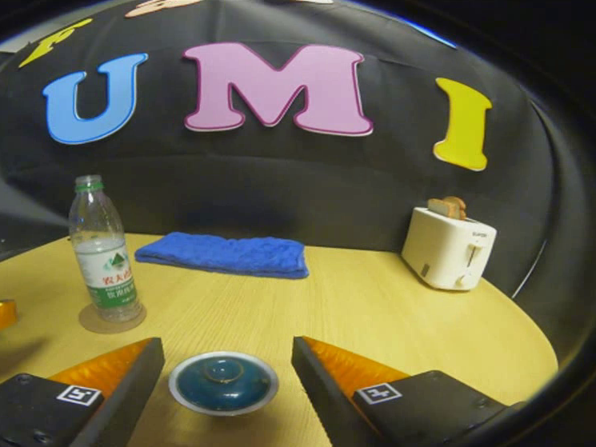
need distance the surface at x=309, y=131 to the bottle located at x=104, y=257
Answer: Roughly 0.428 meters
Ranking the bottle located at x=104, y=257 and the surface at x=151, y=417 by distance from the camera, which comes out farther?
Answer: The bottle located at x=104, y=257
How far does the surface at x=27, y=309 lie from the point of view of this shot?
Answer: Roughly 0.148 meters
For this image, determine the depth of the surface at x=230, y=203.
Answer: Roughly 0.515 meters
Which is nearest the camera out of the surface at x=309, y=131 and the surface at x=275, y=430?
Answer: The surface at x=275, y=430
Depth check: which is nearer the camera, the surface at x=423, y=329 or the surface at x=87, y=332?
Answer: The surface at x=87, y=332
